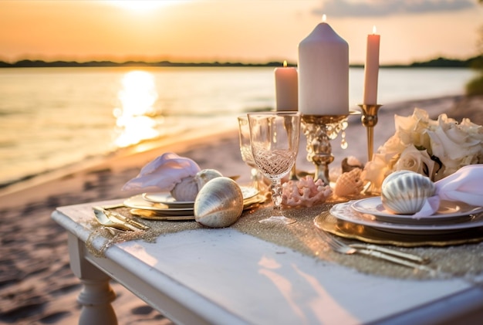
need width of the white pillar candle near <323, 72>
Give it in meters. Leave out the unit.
0.09

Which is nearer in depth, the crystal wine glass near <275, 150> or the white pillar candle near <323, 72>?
crystal wine glass

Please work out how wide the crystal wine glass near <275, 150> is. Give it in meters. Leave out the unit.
0.07

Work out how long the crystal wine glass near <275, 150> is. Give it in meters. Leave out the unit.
0.17

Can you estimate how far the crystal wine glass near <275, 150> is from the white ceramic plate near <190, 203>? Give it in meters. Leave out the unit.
0.19

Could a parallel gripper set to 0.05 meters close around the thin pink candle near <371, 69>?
yes

